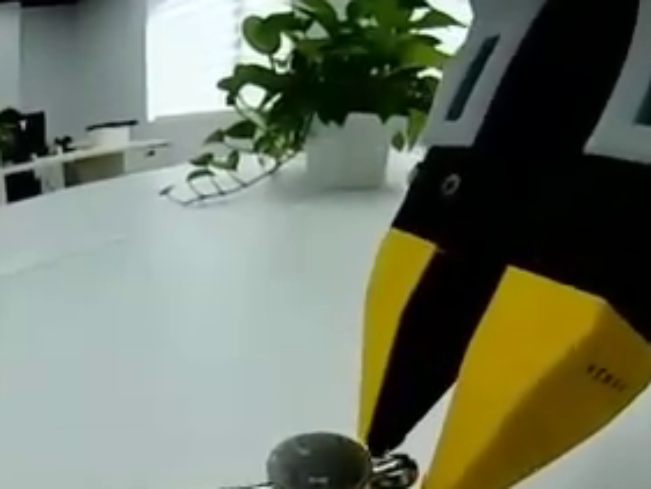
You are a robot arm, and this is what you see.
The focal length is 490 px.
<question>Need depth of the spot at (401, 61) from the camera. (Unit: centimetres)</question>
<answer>69.6 cm</answer>
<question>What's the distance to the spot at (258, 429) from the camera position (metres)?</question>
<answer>0.187 m</answer>
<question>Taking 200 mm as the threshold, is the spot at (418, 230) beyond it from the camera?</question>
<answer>no</answer>
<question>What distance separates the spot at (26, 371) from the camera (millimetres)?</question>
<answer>229 mm</answer>
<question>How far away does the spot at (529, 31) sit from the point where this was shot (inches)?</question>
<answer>3.8 in</answer>
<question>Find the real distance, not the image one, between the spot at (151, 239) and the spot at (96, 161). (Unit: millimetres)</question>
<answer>3135 mm</answer>
